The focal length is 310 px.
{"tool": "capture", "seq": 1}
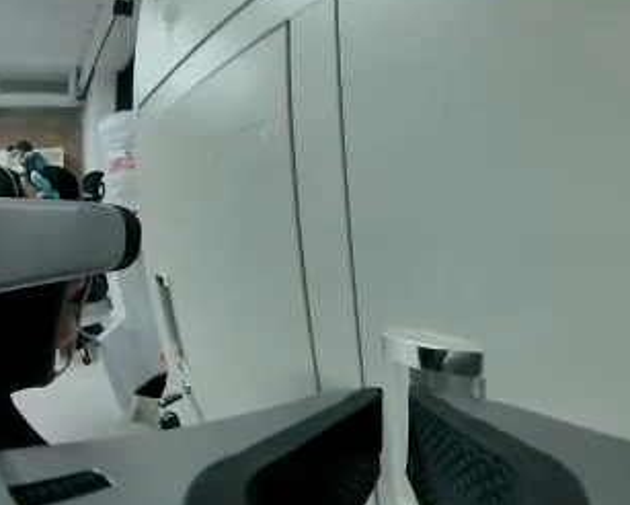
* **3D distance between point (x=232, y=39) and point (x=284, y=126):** 78 mm
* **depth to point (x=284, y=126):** 139 mm
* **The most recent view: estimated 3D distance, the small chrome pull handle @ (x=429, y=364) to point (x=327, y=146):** 97 mm
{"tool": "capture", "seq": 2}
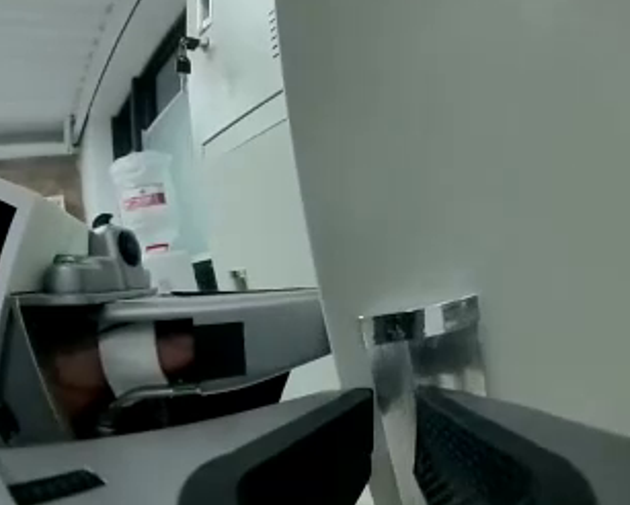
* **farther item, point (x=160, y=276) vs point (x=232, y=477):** point (x=160, y=276)
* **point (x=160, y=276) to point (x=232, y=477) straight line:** 1495 mm
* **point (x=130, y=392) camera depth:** 102 mm
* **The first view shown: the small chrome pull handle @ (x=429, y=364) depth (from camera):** 114 mm
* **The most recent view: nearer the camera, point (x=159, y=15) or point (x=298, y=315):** point (x=298, y=315)
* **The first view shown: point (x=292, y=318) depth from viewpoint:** 161 mm
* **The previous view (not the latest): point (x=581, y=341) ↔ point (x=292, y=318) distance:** 128 mm
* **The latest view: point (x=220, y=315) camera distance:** 106 mm
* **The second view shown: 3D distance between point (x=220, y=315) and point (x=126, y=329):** 33 mm
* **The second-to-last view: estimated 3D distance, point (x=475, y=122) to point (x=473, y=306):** 63 mm
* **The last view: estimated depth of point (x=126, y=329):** 101 mm
